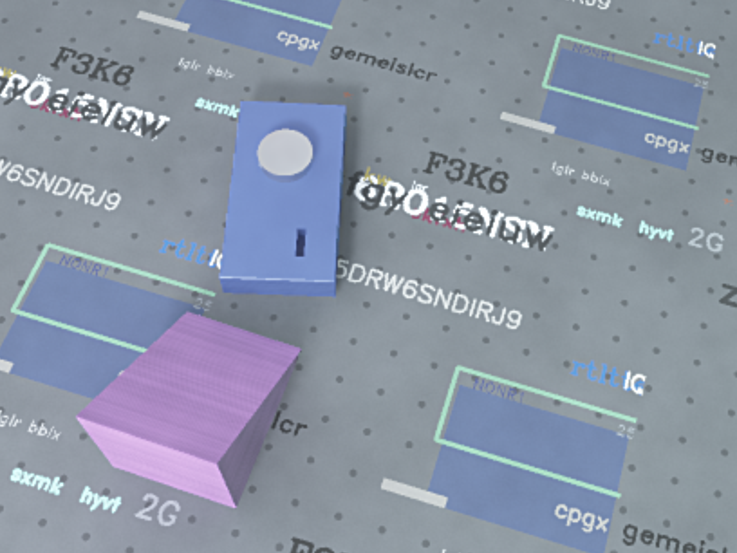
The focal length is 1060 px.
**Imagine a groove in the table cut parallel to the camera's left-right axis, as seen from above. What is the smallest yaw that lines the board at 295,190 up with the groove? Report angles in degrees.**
88

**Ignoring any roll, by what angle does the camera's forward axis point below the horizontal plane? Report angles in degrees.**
64

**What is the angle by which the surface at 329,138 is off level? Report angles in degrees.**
0

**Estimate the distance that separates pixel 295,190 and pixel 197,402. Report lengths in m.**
0.12

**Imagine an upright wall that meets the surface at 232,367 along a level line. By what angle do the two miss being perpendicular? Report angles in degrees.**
41

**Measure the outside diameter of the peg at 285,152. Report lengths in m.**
0.03

